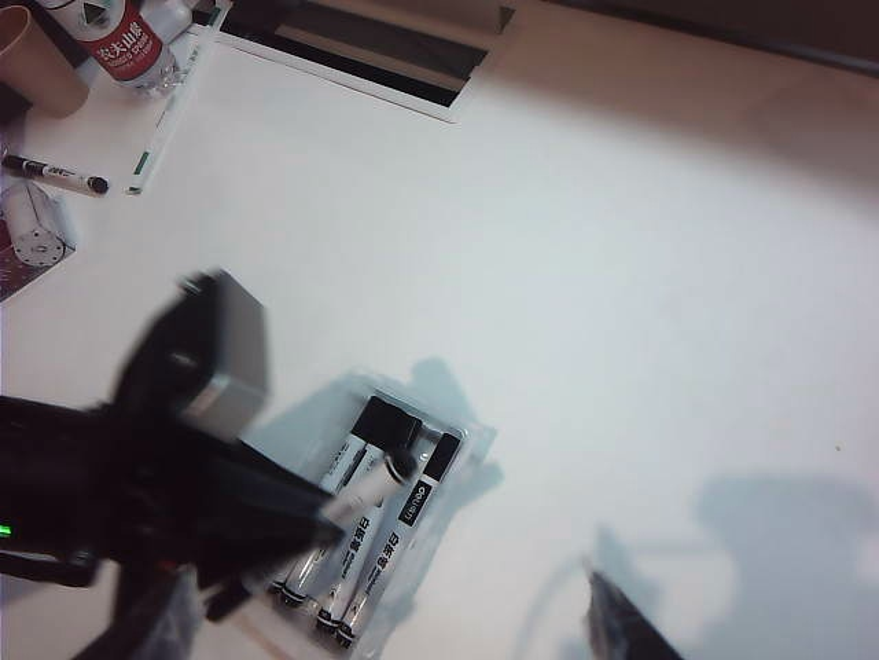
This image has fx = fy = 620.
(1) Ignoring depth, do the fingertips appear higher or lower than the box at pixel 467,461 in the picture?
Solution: Lower.
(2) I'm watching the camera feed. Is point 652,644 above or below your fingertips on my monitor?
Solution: Below.
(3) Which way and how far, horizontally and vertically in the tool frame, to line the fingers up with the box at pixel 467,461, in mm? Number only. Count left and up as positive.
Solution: [-17, -219]
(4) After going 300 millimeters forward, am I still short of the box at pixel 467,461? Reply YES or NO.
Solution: NO.
